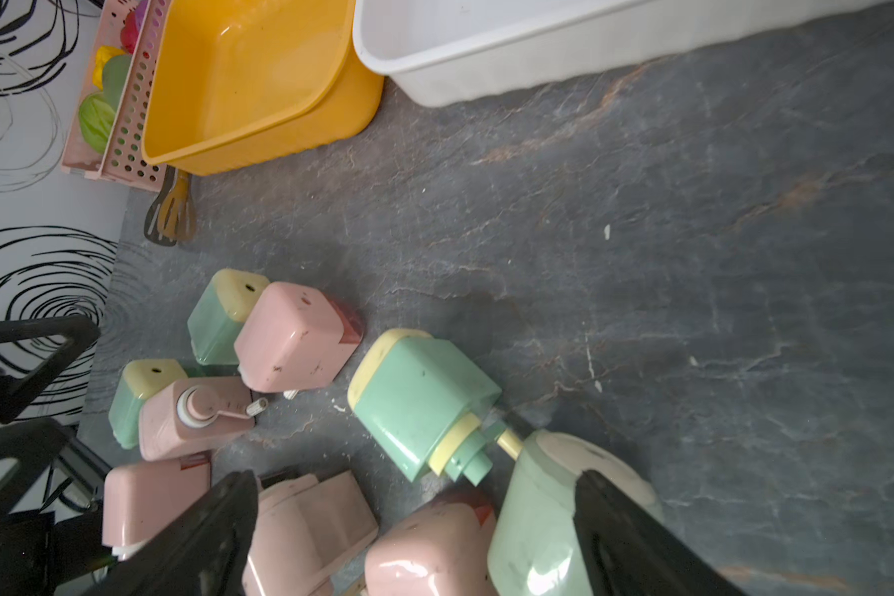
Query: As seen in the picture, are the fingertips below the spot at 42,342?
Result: yes
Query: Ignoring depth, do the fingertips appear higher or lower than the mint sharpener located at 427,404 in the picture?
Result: lower
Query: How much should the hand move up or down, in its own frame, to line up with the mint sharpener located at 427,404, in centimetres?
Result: 3 cm down
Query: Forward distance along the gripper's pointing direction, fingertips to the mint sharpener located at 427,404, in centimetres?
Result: about 7 cm
